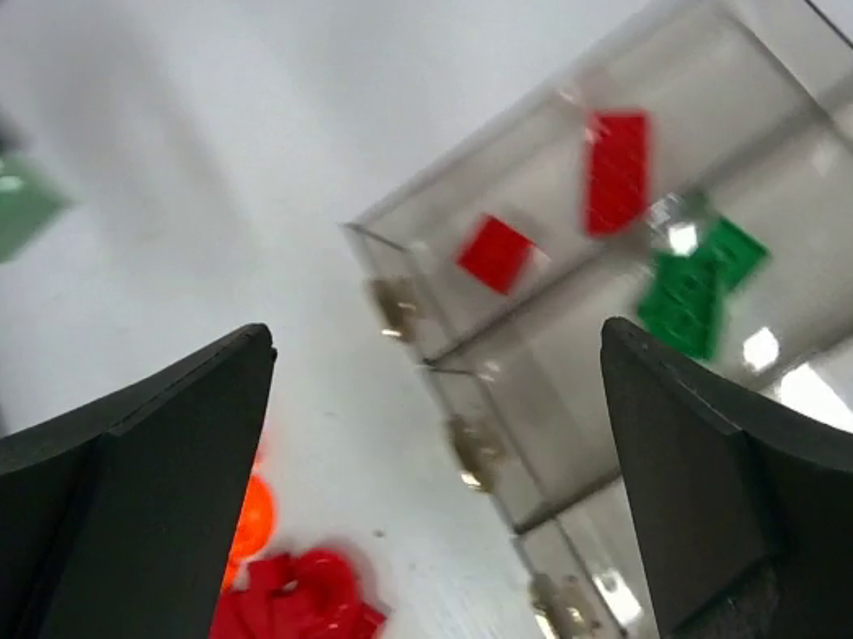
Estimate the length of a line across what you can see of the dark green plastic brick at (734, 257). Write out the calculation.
Physical span ≈ 2.8 cm
Edges: (708, 231), (750, 273)
Apparent span = √((750 - 708)² + (273 - 231)²) = 59 px
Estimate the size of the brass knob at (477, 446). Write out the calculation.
Physical span ≈ 3.2 cm
Edges: (469, 421), (492, 489)
Apparent span = √((492 - 469)² + (489 - 421)²) = 72 px
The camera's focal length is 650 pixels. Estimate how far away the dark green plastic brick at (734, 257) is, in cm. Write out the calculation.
Distance from the camera = focal length · physical span / apparent span = 650 · 2.8 / 59 = 30.8 cm
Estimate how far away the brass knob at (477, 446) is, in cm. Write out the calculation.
Distance from the camera = focal length · physical span / apparent span = 650 · 3.2 / 72 = 28.9 cm
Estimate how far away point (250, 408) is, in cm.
13.2
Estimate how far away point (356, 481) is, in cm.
35.7
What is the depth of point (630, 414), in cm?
12.5
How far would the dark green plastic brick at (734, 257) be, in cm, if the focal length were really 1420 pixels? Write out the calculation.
Distance from the camera = focal length · physical span / apparent span = 1420 · 2.8 / 59 = 67.4 cm
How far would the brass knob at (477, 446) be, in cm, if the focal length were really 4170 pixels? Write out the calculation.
Distance from the camera = focal length · physical span / apparent span = 4170 · 3.2 / 72 = 185.3 cm
